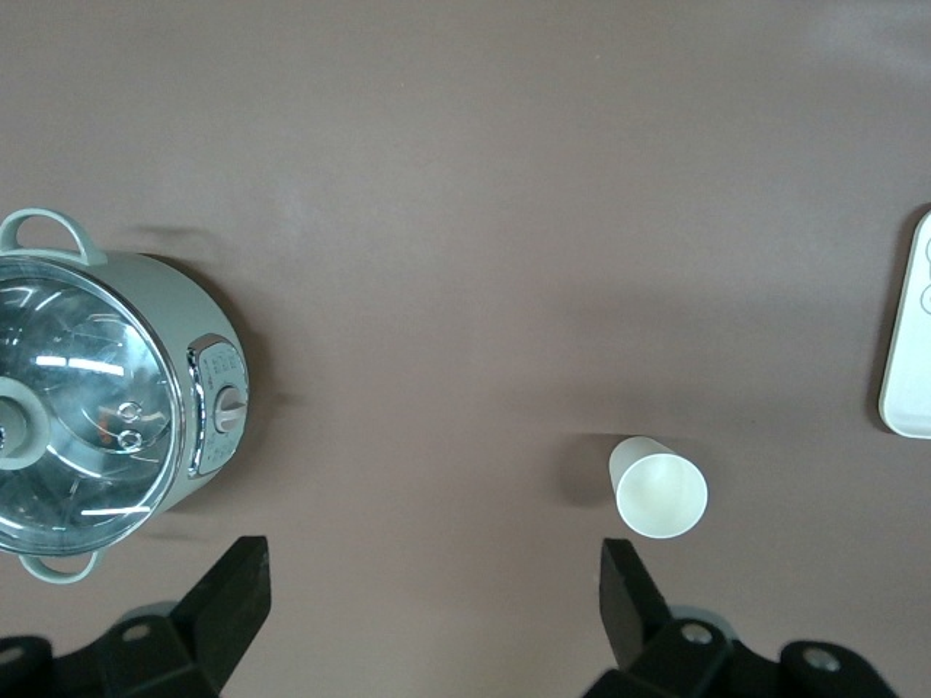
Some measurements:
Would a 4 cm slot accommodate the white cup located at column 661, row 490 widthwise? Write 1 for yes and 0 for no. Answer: 0
